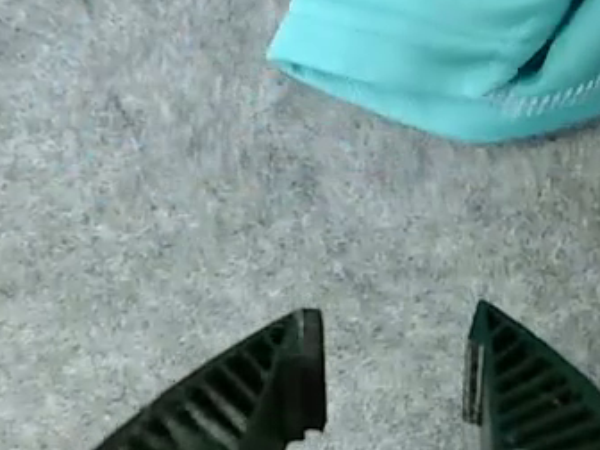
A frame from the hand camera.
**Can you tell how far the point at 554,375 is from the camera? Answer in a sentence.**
The camera depth at the point at 554,375 is 11.1 cm.

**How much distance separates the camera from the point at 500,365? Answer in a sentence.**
Relative to the camera, the point at 500,365 sits at a depth of 11.6 cm.

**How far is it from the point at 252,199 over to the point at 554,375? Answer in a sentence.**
Taking depth into account, the point at 252,199 and the point at 554,375 are 12.8 cm apart.

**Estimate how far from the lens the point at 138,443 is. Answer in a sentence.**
In camera coordinates, the point at 138,443 has a depth of 10.1 cm.

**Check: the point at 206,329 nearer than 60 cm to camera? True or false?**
True.

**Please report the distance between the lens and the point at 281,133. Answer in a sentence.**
Looking through the camera, the point at 281,133 is about 22.1 cm away.

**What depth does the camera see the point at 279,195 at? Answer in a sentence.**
The camera is separated from the point at 279,195 by 22.4 cm.

